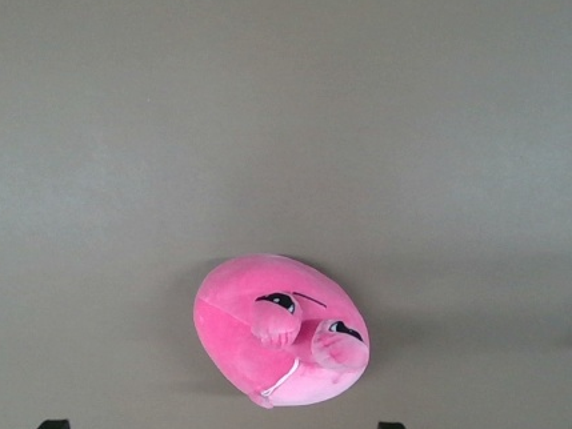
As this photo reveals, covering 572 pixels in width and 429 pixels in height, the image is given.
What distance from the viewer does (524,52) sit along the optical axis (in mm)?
635

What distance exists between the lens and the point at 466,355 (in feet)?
2.051

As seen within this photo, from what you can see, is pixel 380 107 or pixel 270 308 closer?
pixel 270 308

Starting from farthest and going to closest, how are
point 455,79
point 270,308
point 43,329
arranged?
point 455,79, point 43,329, point 270,308

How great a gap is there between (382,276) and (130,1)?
43.3 centimetres

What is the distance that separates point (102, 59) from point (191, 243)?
0.236 metres

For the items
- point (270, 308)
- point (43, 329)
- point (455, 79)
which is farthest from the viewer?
point (455, 79)

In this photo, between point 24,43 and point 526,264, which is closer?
point 24,43

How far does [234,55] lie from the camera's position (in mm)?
611

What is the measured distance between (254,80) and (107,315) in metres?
0.325

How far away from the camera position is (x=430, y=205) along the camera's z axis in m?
0.625

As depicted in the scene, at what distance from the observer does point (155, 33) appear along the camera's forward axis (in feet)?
1.985

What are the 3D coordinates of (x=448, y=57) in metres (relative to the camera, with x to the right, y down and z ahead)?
(0.189, -0.181, 0.629)

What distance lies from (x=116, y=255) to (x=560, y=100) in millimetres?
554

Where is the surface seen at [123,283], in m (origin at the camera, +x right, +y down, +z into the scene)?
(-0.193, 0.081, 0.598)

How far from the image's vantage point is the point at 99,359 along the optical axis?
59.4 cm

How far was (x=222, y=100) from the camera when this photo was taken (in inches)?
23.99

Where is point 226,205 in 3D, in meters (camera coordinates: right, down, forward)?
(-0.071, -0.009, 0.608)

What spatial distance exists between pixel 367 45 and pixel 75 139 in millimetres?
356

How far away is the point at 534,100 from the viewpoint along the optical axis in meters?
0.635

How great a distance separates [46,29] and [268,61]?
25.9 cm

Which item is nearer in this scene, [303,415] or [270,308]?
[270,308]

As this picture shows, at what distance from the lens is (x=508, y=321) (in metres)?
0.629
